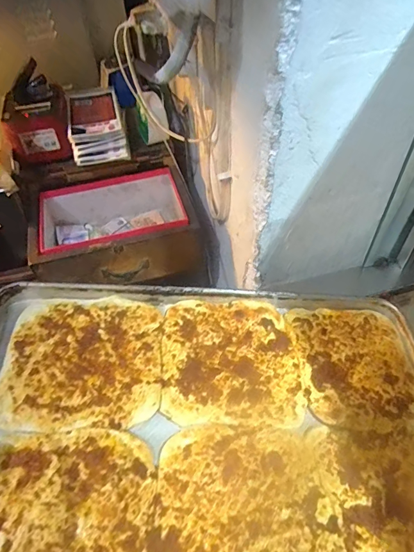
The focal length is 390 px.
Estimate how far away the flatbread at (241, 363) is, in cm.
52.5
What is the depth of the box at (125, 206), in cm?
84.8
